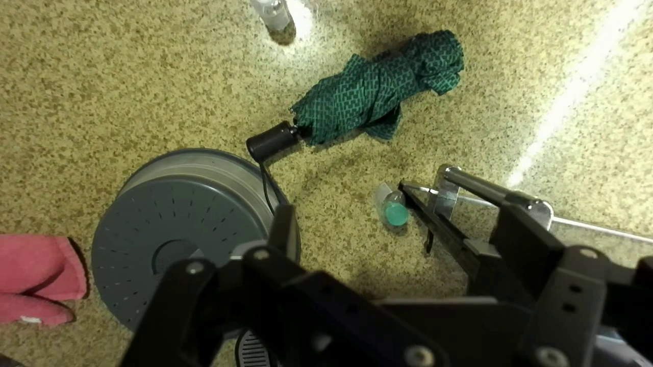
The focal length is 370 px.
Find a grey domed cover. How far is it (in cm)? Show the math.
Location: (188, 224)
Opposite edges: (94, 278), (255, 166)
Size in pixels = √((255 − 94)² + (278 − 166)²) = 196 px
Actual size ≈ 23.1 cm
Distance = focal length × actual size ÷ size in pixels = 370 × 23.1 ÷ 196 = 43.6 cm
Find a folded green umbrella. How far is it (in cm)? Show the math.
Location: (377, 92)
Opposite edges: (309, 144), (454, 34)
Size in pixels = √((454 − 309)² + (144 − 34)²) = 182 px
Actual size ≈ 20.6 cm
Distance = focal length × actual size ÷ size in pixels = 370 × 20.6 ÷ 182 = 41.9 cm
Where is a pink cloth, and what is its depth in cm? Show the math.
Location: (35, 277)
Opposite edges: (44, 235), (44, 324)
Size in pixels = 324 − 235 = 89 px
Actual size ≈ 12.4 cm
Distance = focal length × actual size ÷ size in pixels = 370 × 12.4 ÷ 89 = 51.6 cm
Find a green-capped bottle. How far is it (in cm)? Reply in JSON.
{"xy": [395, 213], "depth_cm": 38.6}
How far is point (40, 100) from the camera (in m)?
0.492
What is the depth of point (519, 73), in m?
0.472
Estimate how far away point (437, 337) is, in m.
0.086
